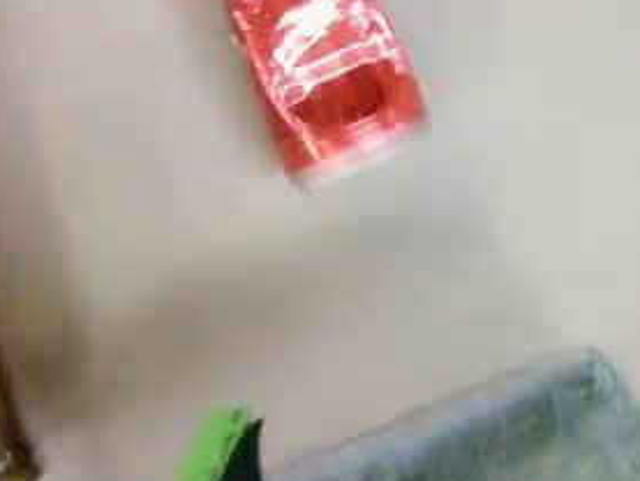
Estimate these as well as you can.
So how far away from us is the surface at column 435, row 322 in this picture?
0.307 m.
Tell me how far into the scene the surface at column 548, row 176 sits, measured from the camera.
0.312 m.
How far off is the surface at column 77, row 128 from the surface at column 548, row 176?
0.175 m.
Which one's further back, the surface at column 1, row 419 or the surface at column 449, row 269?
The surface at column 449, row 269.
